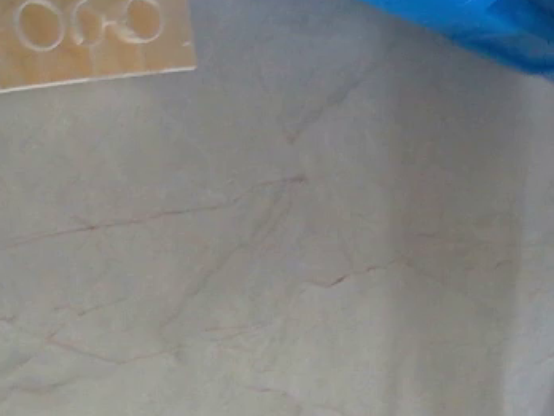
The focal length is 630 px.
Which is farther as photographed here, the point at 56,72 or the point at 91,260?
the point at 91,260

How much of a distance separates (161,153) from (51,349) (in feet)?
0.253

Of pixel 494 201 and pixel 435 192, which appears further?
pixel 494 201

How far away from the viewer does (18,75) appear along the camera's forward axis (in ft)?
0.539

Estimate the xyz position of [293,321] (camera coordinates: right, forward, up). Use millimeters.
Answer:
(7, 274, -50)

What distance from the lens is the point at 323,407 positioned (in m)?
0.293

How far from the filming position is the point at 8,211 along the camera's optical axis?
0.615 feet

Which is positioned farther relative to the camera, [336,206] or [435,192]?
[435,192]

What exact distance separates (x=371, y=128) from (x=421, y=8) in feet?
0.207

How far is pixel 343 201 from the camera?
28.6 cm

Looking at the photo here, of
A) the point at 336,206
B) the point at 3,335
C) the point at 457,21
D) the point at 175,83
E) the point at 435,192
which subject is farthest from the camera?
the point at 435,192

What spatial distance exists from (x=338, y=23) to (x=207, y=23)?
0.222 ft

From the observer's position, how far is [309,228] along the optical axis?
0.274 metres

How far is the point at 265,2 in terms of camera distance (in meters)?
0.245

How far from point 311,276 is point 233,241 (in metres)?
0.048

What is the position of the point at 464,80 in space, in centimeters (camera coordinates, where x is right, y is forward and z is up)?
(9.7, 33.7, 6.6)

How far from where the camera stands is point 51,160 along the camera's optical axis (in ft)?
0.640

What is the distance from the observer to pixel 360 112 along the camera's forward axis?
11.30 inches

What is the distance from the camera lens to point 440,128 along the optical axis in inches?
12.91

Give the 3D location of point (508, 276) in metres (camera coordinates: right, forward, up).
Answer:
(0.143, 0.392, -0.043)

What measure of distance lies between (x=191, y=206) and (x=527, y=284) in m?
0.268

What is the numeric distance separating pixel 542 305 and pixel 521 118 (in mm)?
132

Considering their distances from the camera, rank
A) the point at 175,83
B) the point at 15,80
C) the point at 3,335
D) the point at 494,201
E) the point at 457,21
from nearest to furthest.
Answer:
the point at 15,80 → the point at 3,335 → the point at 175,83 → the point at 457,21 → the point at 494,201
